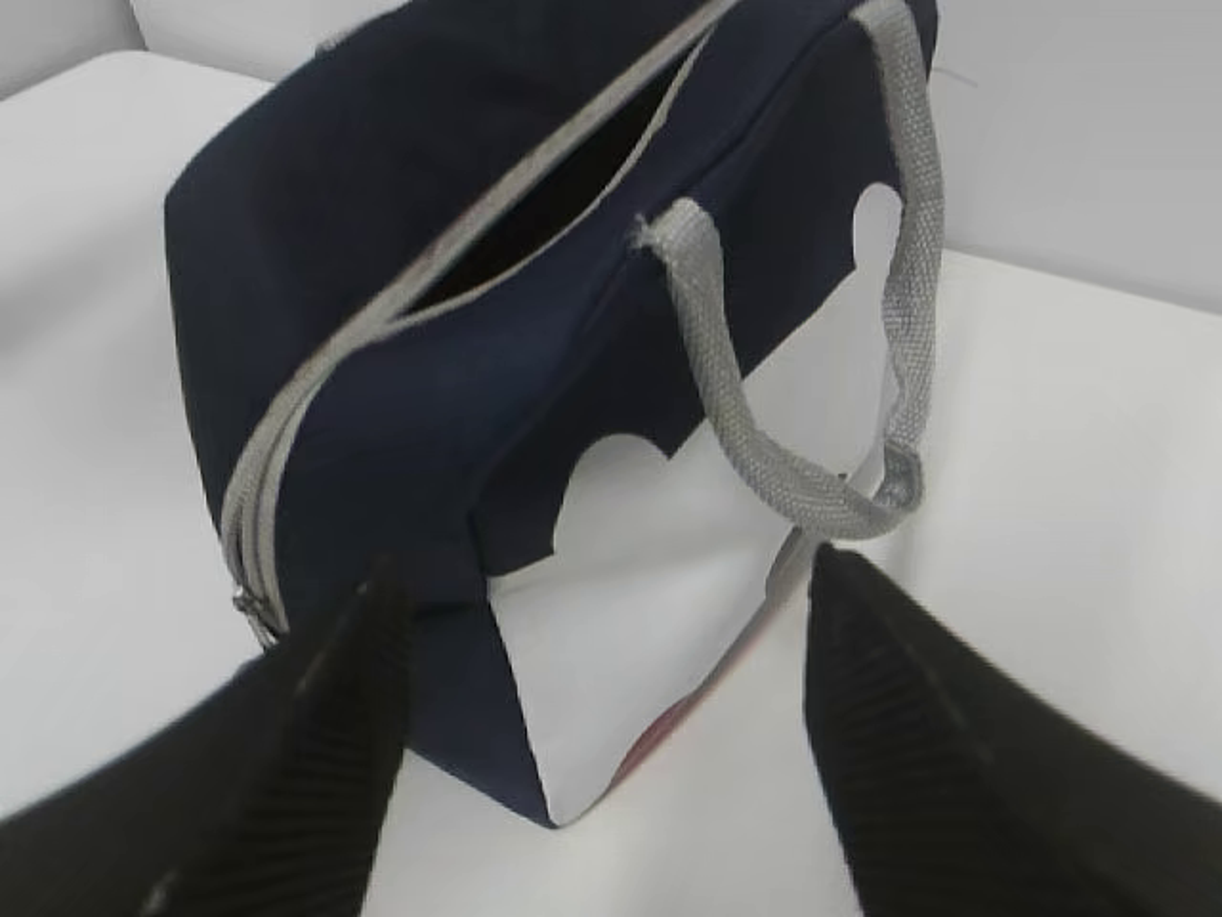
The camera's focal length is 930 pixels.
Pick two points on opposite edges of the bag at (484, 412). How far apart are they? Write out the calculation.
Real span: about 22.1 cm
Opposite edges: (188, 412), (925, 412)
Span in pixels = 925 - 188 = 737 px
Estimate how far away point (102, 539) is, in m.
0.40
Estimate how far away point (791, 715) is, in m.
0.32
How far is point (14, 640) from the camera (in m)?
0.36
